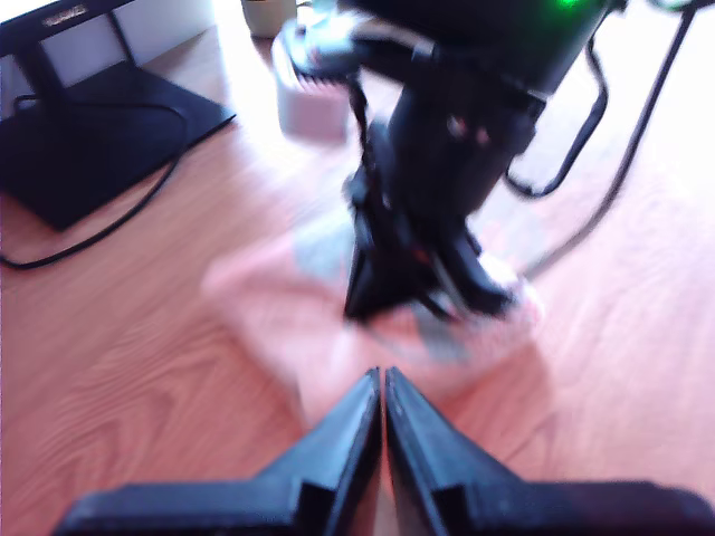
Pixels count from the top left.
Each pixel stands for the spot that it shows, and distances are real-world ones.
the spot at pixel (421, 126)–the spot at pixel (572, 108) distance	27.4 cm
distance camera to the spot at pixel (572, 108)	43.8 cm
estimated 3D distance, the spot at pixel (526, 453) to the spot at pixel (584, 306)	10.2 cm
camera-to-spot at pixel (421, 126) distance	22.5 cm
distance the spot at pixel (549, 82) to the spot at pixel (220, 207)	25.4 cm
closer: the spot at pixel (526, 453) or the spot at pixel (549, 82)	The spot at pixel (549, 82)
